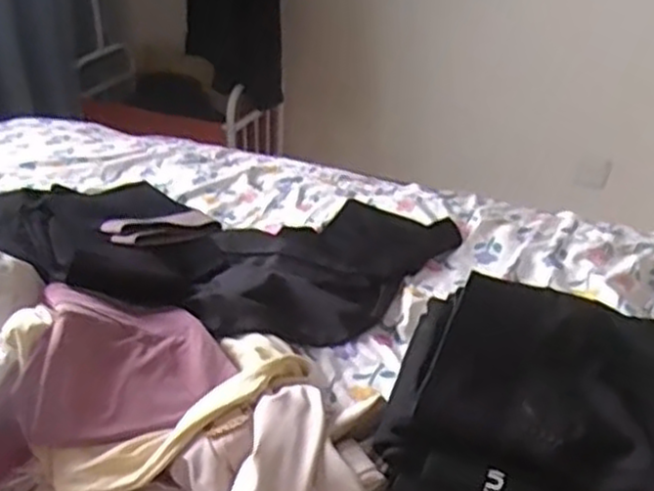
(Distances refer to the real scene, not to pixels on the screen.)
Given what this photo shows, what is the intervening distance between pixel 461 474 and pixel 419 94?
1799 mm

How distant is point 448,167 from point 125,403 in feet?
5.761

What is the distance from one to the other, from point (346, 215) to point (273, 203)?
130 mm

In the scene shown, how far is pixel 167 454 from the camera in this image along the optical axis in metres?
0.676

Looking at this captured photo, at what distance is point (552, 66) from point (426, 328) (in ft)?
5.343

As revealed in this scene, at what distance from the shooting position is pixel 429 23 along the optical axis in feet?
7.292

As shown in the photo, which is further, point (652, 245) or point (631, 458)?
point (652, 245)

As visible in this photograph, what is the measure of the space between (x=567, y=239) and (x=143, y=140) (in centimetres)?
78.5

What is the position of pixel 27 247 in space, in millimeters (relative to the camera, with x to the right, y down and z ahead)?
(-409, 3, 1003)

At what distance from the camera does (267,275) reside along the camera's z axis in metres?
0.971

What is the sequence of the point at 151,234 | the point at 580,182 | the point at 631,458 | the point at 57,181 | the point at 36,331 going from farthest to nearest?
the point at 580,182 > the point at 57,181 > the point at 151,234 > the point at 36,331 > the point at 631,458

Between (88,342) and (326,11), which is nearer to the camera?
(88,342)

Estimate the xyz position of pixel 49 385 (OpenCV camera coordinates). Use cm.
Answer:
(-27.1, 13.7, 70.9)

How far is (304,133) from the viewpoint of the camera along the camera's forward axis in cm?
237.9

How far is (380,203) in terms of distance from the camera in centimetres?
121.6

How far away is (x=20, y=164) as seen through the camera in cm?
131.6

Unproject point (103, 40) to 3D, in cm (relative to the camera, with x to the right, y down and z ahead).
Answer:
(-73.8, -67.0, 249.1)

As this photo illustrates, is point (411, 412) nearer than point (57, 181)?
Yes

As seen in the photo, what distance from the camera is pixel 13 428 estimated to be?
26.83 inches

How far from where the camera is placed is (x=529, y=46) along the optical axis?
7.084 feet

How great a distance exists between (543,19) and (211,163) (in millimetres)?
1166

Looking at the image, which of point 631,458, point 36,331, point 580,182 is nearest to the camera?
point 631,458

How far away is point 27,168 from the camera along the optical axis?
130.6cm
